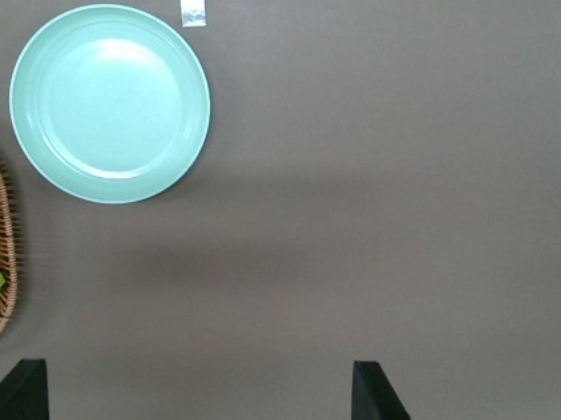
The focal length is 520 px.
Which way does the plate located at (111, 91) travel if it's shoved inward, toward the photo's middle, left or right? right
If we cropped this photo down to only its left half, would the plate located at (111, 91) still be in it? yes
